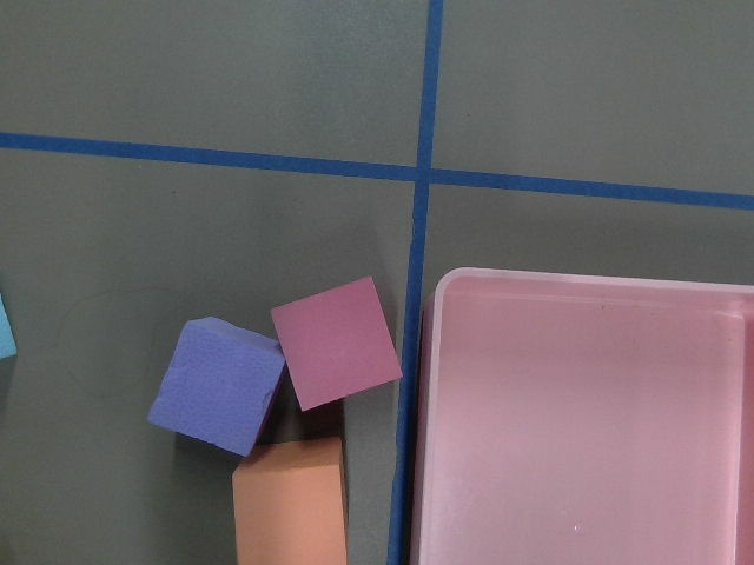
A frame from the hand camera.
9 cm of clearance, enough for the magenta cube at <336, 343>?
Yes.

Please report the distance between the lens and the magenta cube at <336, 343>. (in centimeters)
Roughly 29.3 cm.

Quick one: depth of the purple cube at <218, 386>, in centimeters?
Roughly 29.3 cm.

